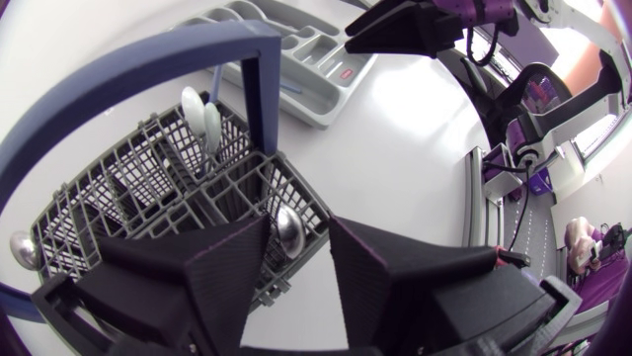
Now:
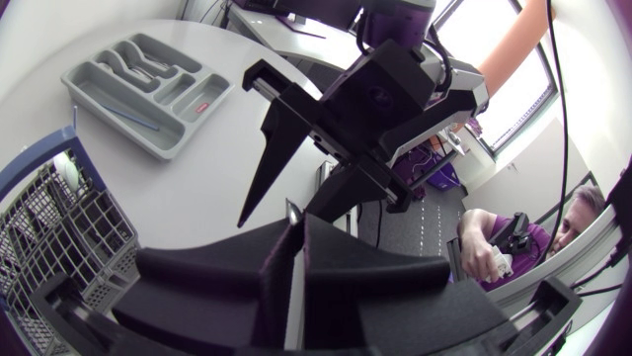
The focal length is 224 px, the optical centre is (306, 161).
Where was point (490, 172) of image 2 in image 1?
[579, 181]
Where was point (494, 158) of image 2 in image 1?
[584, 166]
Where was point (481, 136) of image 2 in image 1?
[575, 140]
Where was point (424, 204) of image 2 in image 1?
[519, 206]
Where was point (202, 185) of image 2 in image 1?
[362, 160]
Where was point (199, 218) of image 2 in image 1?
[361, 200]
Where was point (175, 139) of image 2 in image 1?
[324, 105]
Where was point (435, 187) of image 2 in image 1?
[531, 190]
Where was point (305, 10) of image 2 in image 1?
out of view
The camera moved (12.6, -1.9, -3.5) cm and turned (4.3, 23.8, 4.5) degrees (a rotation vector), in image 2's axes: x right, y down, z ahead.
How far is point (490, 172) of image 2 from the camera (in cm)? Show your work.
Same point in image 1: (579, 181)
Lens distortion: too large to triangulate
Depth ≈ 260.6 cm
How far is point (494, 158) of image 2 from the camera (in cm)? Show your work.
Same point in image 1: (584, 166)
Lens distortion: too large to triangulate
Depth ≈ 266.1 cm
